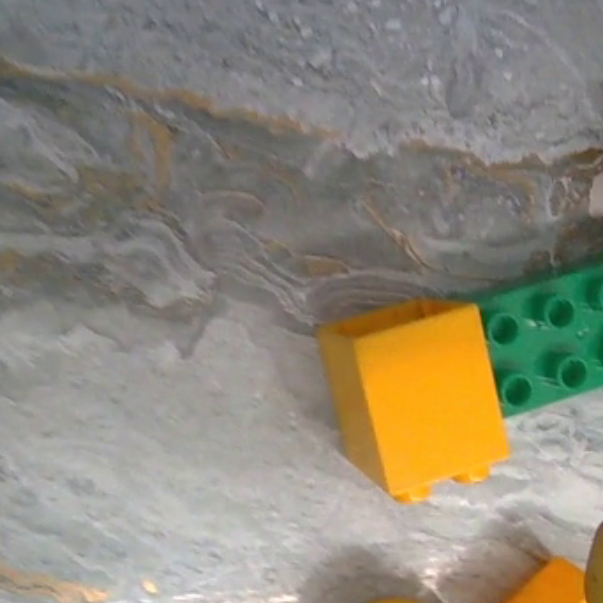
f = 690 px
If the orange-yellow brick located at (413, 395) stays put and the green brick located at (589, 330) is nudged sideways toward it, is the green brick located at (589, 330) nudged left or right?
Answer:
Left.
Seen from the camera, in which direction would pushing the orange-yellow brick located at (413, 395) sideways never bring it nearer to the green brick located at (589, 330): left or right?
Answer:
Left.
